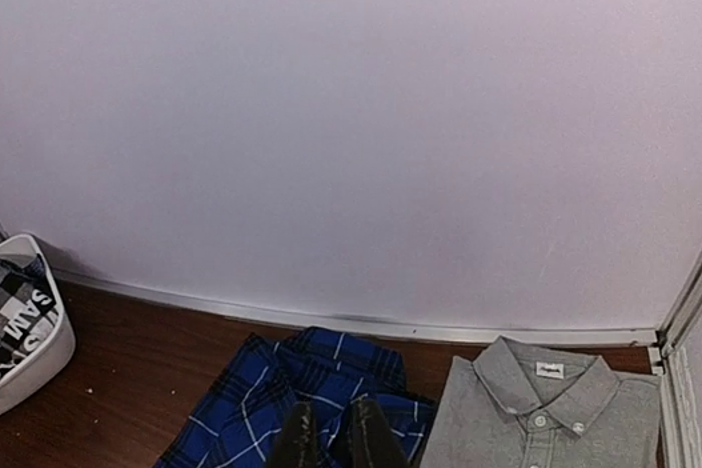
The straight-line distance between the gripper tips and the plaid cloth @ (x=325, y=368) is 45 cm.
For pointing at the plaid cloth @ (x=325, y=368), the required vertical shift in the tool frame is down.
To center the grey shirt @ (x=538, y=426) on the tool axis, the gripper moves 22 cm right and 30 cm down.
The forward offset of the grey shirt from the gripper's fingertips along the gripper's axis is 19 cm.
